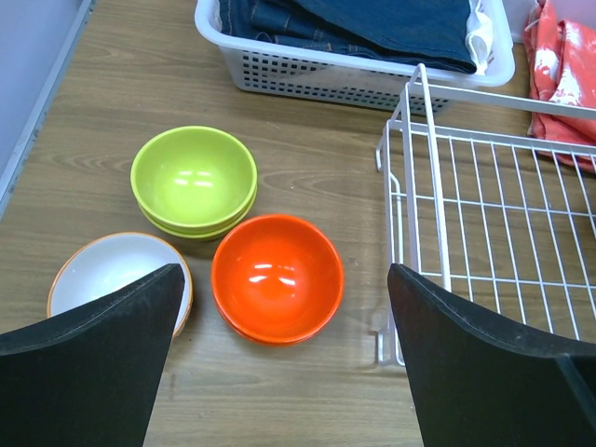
If I'm looking through this camera, how far away is the white-inside bowl at column 112, row 275?
A: 70.6 cm B: 32.1 cm C: 155.3 cm D: 341.3 cm
Answer: B
distance camera the surface at column 542, row 74
A: 50.2 cm B: 23.1 cm
Answer: A
Estimate the distance from the camera to the surface at column 500, row 372.
A: 3.4 cm B: 9.6 cm C: 6.8 cm D: 4.8 cm
Answer: C
What distance separates the surface at column 561, row 95 from the camera?
A: 20.6 cm B: 99.2 cm C: 45.2 cm
Answer: C
Find the depth of the surface at column 252, row 296.
A: 18.0 cm B: 10.0 cm C: 57.6 cm D: 32.1 cm
Answer: D
Find the depth of the surface at column 9, row 190.
A: 60.2 cm B: 95.9 cm C: 152.8 cm D: 37.8 cm
Answer: D
Please determine how far apart the surface at column 542, row 74 and the white-inside bowl at column 112, row 275 are.
A: 24.7 cm B: 15.9 cm C: 59.3 cm D: 38.3 cm
Answer: C
The surface at column 368, row 16 vs the surface at column 530, row 429, which is nearer the lens?
A: the surface at column 368, row 16 B: the surface at column 530, row 429
Answer: B
